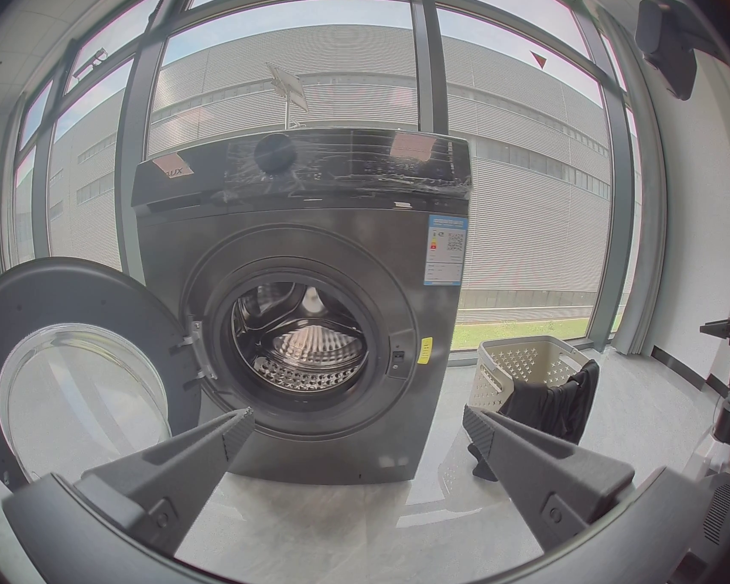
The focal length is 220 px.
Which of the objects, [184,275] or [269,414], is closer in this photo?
[184,275]

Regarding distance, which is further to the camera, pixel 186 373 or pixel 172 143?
pixel 172 143

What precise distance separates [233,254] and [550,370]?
106.7cm

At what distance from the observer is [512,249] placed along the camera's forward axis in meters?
1.043

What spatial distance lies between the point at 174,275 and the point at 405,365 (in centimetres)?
45.8

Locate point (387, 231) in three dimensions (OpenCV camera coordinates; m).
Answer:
(0.033, -0.089, 0.327)

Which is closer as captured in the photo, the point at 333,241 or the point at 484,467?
the point at 333,241

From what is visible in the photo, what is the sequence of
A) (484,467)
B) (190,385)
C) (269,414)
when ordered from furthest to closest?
(484,467) > (269,414) > (190,385)

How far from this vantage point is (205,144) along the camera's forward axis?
26.8 cm

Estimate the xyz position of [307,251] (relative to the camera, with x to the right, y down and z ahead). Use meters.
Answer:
(-0.087, -0.062, 0.333)

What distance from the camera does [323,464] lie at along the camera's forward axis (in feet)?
1.540

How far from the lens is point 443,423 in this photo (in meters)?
0.765

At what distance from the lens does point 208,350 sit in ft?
1.210

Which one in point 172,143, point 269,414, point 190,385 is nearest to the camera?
point 190,385

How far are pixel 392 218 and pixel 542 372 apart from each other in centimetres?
88.6

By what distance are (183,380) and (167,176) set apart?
361 mm

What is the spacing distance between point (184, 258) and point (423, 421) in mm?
581

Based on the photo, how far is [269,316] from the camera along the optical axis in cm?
65.8

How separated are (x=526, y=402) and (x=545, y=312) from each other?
1053mm

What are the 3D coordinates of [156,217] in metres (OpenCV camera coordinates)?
(-0.363, -0.135, 0.286)

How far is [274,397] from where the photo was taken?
0.456 m

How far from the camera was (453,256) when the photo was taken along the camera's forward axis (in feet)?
1.135

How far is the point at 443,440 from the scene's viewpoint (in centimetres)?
68.9
